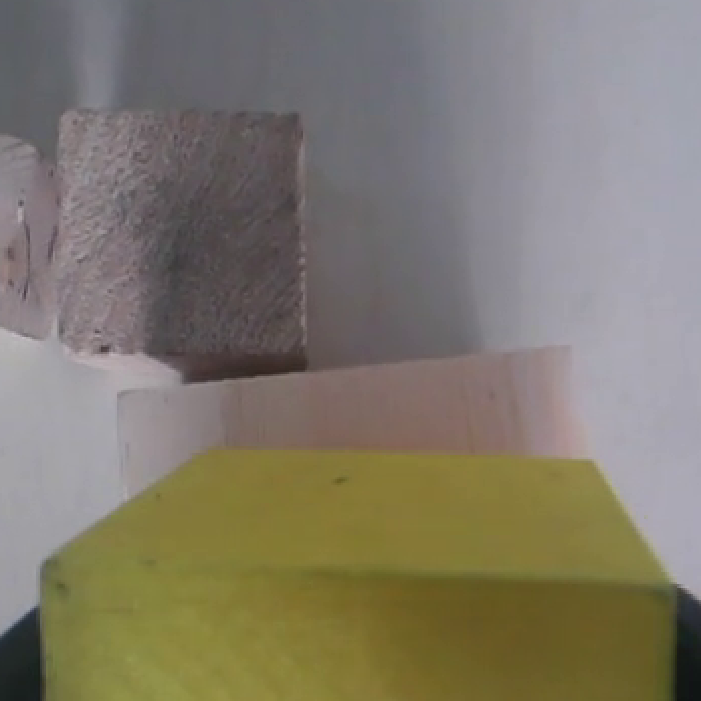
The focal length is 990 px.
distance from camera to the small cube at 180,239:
20 centimeters
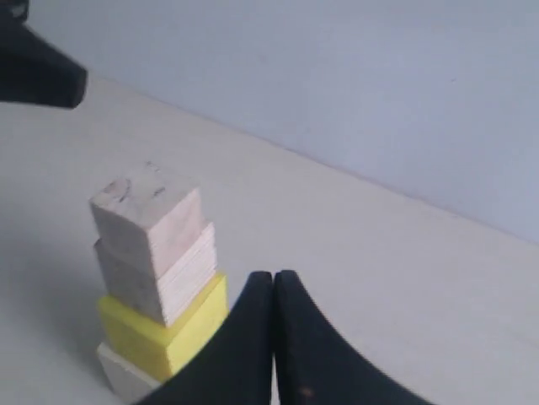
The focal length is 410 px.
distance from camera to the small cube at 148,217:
21 centimeters
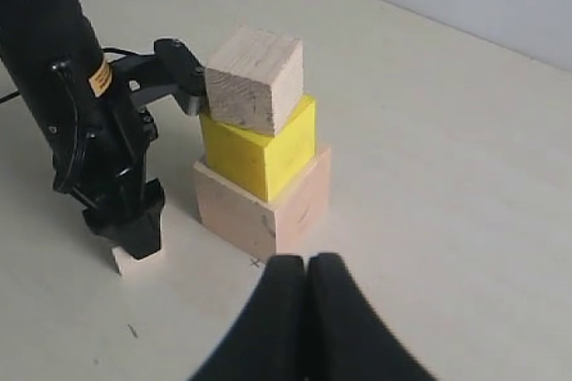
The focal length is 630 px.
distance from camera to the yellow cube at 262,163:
43 centimeters
